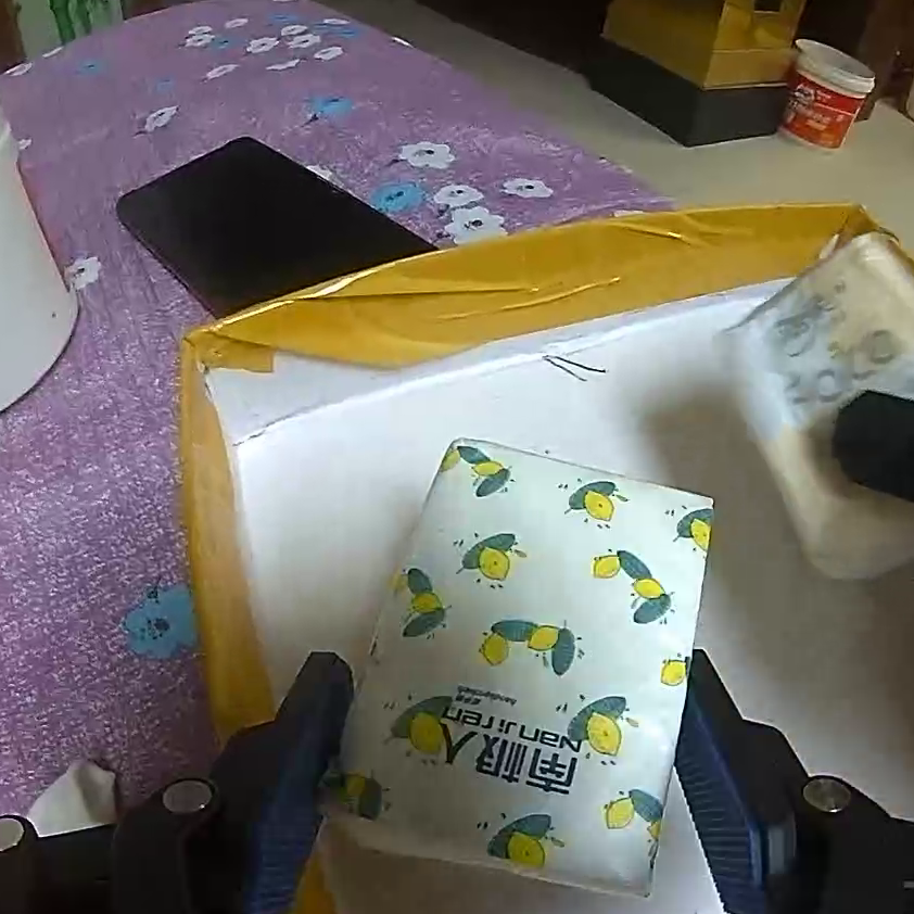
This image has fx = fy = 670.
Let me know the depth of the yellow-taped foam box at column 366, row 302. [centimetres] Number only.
17.4
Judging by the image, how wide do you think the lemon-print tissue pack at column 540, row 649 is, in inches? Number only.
2.0
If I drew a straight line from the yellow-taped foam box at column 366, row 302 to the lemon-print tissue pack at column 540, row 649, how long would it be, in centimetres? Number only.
11.4
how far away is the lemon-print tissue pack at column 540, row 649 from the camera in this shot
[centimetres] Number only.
10.1
